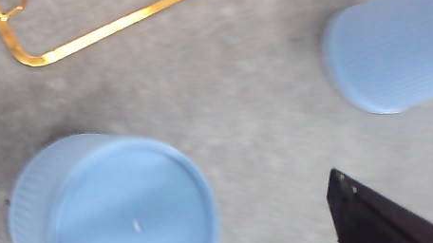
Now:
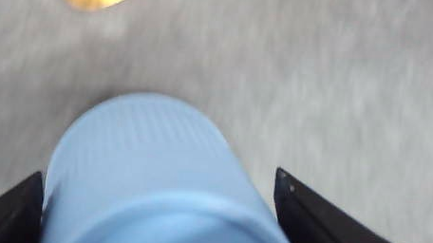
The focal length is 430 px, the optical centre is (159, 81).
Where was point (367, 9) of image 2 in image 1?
[246, 66]
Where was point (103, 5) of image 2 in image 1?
[46, 64]
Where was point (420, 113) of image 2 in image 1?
[291, 142]
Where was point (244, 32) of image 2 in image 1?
[157, 84]
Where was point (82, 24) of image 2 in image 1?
[29, 79]
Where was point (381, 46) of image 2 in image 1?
[258, 93]
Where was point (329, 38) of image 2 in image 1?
[220, 87]
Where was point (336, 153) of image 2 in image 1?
[232, 175]
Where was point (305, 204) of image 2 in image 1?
on the gripper
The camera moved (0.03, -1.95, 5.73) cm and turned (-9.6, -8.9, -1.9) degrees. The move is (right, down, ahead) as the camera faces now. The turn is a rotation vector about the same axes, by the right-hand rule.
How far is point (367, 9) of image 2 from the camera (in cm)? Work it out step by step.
Same point in image 1: (246, 66)
Lens distortion: small
With the camera's turn undone = (246, 66) rotated by (9.6, 8.9, 1.9) degrees = (323, -6)
Shift in x = 323 - 367 = -44 px
Pixels from centre = 323 - 159 = 164 px
Depth = (focal length · move right - pixels from centre · move ahead) / shift = (430 · 0.03 - 164 · 5.73) / (-44) = (12.9 - 939.72) / (-44) = -926.82 / (-44) = 21.1 cm
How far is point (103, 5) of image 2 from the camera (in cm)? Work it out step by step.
Same point in image 1: (46, 64)
Lens distortion: small
With the camera's turn undone = (46, 64) rotated by (9.6, 8.9, 1.9) degrees = (115, -11)
Shift in y = -11 - 5 = -16 px
Pixels from centre = -11 - 81 = -92 px
Depth = (focal length · move down - pixels from centre · move ahead) / shift = (430 · (-1.95) - (-92) · 5.73) / (-16) = (-838.5 - (-527.16)) / (-16) = -311.34 / (-16) = 19.5 cm
